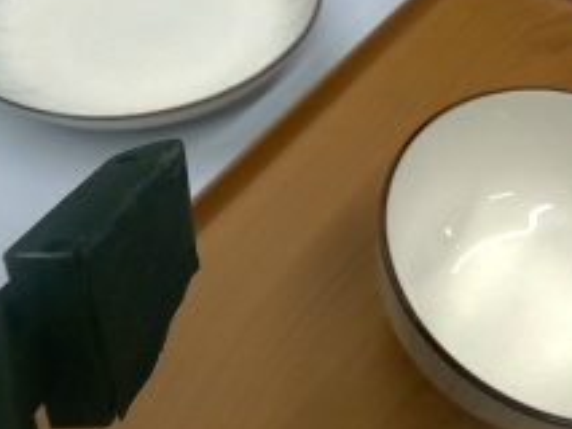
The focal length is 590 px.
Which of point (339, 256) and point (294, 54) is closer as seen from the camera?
point (339, 256)

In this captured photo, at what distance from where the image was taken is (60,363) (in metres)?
0.08

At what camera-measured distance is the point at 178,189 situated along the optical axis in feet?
0.32

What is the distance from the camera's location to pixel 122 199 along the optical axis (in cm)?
8.4

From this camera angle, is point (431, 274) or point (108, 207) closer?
point (108, 207)

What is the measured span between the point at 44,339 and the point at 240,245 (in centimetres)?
16.5

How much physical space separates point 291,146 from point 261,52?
0.186 ft

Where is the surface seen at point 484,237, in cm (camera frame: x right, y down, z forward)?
(7.6, 0.9, 21.7)

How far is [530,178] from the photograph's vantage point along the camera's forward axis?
0.21m

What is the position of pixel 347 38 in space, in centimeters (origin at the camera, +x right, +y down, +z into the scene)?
(3.4, -9.4, 30.9)

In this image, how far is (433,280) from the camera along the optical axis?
8.27 inches

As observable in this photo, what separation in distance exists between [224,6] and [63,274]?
0.902 feet

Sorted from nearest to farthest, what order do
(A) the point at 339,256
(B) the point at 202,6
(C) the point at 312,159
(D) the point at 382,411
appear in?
(D) the point at 382,411 < (A) the point at 339,256 < (C) the point at 312,159 < (B) the point at 202,6

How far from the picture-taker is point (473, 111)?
0.635 ft

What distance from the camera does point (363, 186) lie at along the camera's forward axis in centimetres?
25.5

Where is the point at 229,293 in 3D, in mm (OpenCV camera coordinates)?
(-21, 31, 231)

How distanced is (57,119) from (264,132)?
8.3cm

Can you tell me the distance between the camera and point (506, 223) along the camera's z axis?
0.22 meters

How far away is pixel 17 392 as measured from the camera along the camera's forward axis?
0.06m

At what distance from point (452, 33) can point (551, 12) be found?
0.209 feet

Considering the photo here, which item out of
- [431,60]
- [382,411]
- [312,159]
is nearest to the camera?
[382,411]

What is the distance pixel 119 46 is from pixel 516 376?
24.7cm

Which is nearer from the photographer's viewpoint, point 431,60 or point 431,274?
point 431,274
